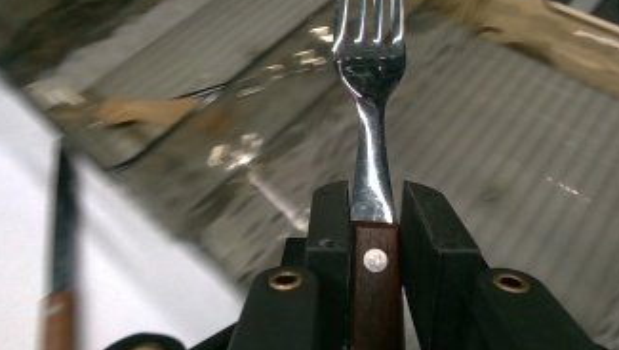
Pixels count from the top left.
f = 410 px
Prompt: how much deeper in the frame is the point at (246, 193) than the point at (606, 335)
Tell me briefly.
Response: 6.7 cm.

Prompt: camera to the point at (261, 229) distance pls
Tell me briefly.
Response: Roughly 22.9 cm.

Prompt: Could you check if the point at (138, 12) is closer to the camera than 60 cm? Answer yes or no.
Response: yes

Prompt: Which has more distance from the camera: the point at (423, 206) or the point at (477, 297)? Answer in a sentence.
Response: It would be the point at (423, 206).

